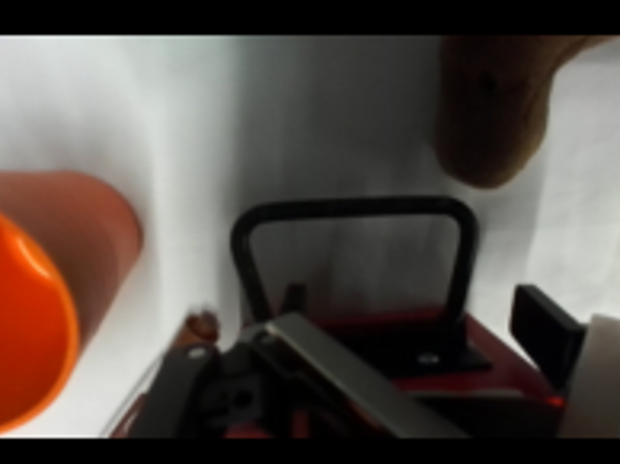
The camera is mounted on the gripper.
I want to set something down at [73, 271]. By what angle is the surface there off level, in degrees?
81
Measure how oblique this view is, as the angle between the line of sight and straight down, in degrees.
15
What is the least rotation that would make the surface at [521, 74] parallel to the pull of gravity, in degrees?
74
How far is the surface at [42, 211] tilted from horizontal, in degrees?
82
